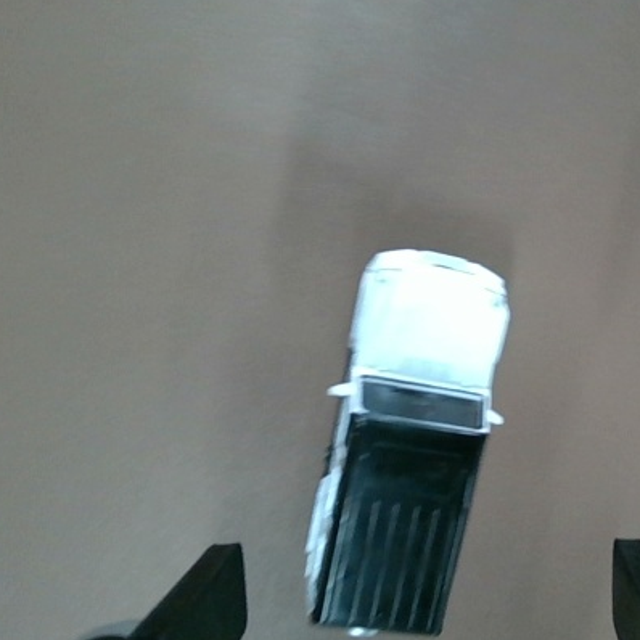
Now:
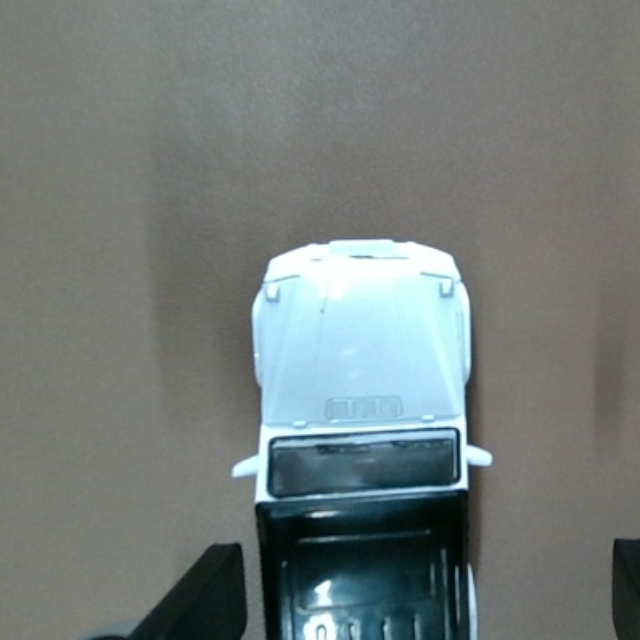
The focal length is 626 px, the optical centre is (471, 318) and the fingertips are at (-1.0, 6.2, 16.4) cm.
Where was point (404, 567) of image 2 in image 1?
[437, 474]
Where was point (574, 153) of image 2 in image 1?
[594, 224]
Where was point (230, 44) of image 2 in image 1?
[374, 95]
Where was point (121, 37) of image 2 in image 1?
[300, 72]
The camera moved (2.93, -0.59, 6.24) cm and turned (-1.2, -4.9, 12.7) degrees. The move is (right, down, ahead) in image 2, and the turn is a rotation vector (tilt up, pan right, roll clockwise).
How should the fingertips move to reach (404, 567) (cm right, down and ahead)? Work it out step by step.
In image 1: (437, 474)
Lens distortion: small
With the camera's turn undone = (437, 474) rotated by (1.2, 4.9, -12.7) degrees = (524, 458)
Disparity in x = 524 − 404 = 120 px
Pixels from centre = 524 − 471 = 53 px
Depth = (focal length × move right − pixels from centre × move ahead) / disparity = (626 × 2.93 − 53 × 6.24) / 120 = (1834.18 − 330.72) / 120 = 1503.46 / 120 = 12.5 cm
Right of the camera = (x − centre x) × depth / focal length = (404 − 471) × 12.5 / 626 = -1.3 cm
Down from the camera = (y − centre y) × depth / focal length = (567 − 318) × 12.5 / 626 = 5.0 cm
From the fingertips = (right, down, depth) − fingertips = (-1.3, 5.0, 12.5) − (-1.0, 6.2, 16.4) = (-0.3, -1.2, -3.9) cm
Is that point where the fingertips would close? maybe
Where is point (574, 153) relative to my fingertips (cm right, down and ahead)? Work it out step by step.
In image 1: (594, 224)
Lens distortion: small
With the camera's turn undone = (594, 224) rotated by (1.2, 4.9, -12.7) degrees = (625, 177)
Disparity in x = 625 − 574 = 51 px
Pixels from centre = 625 − 471 = 154 px
Depth = (focal length × move right − pixels from centre × move ahead) / disparity = (626 × 2.93 − 154 × 6.24) / 51 = (1834.18 − 960.96) / 51 = 873.22 / 51 = 17.1 cm
Right of the camera = (x − centre x) × depth / focal length = (574 − 471) × 17.1 / 626 = 2.8 cm
Down from the camera = (y − centre y) × depth / focal length = (153 − 318) × 17.1 / 626 = -4.5 cm
From the fingertips = (right, down, depth) − fingertips = (2.8, -4.5, 17.1) − (-1.0, 6.2, 16.4) = (3.8, -10.7, 0.7) cm
Is that point where the fingertips would close? no
